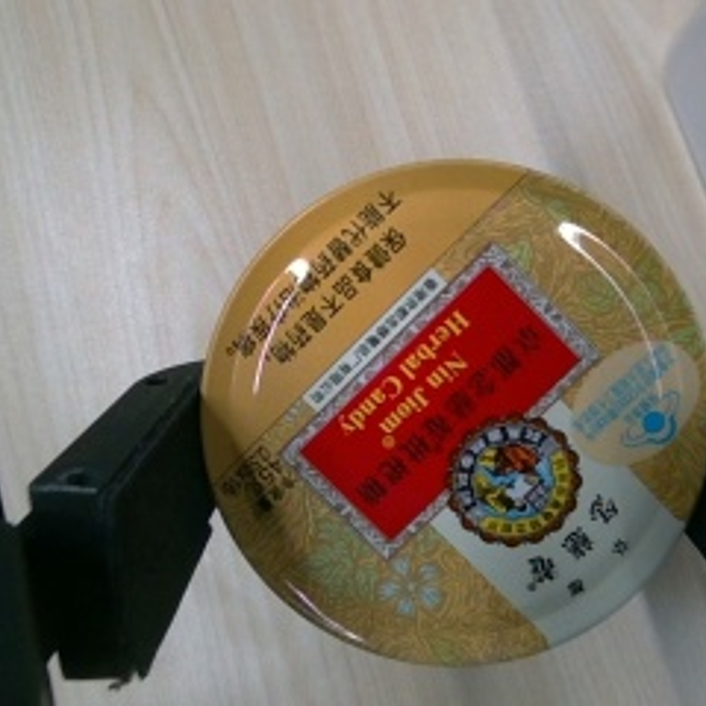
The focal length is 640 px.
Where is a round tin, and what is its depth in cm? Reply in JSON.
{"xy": [457, 407], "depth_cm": 8.3}
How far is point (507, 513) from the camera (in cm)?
8.3
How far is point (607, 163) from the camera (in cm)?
20.0
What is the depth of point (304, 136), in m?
0.202
